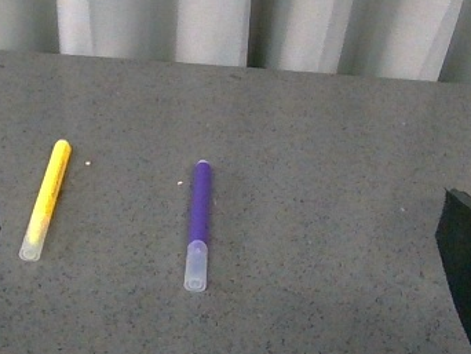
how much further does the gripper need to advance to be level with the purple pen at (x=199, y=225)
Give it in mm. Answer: Along the tool axis, the purple pen at (x=199, y=225) sits beyond the tool tip by 246 millimeters.
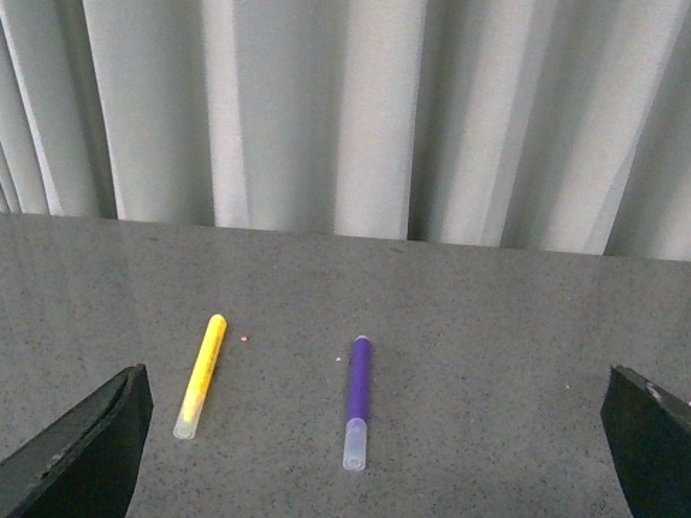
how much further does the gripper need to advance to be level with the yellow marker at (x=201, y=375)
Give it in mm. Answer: Along the tool axis, the yellow marker at (x=201, y=375) sits beyond the tool tip by 267 millimeters.
